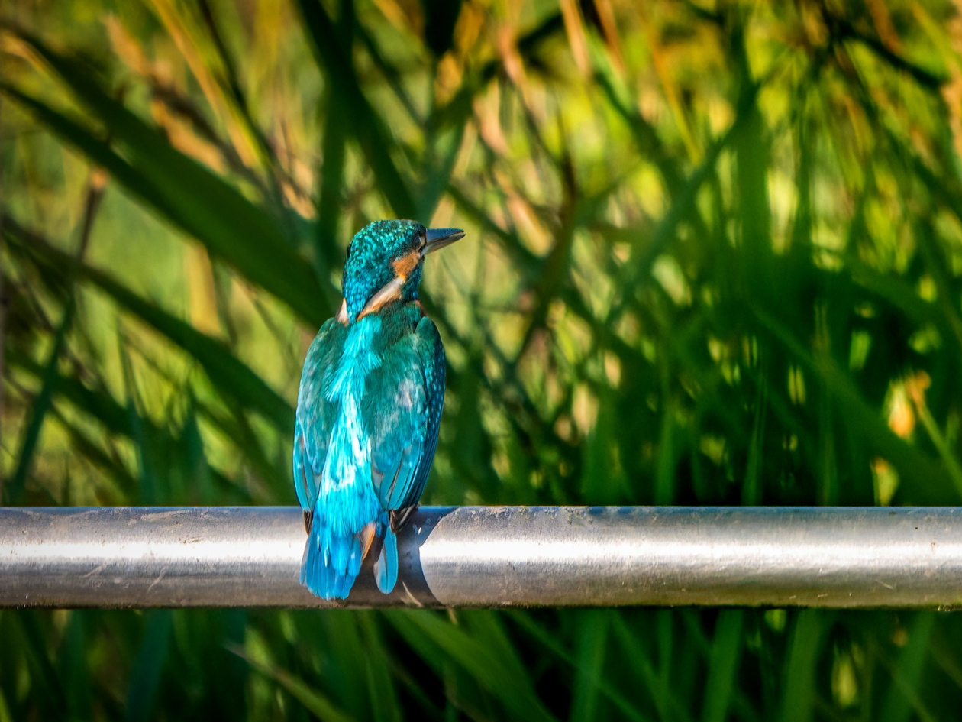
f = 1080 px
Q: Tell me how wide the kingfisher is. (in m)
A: The kingfisher has a width of 0.057 meters.
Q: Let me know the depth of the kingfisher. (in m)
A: The kingfisher sits 0.442 meters from the camera.
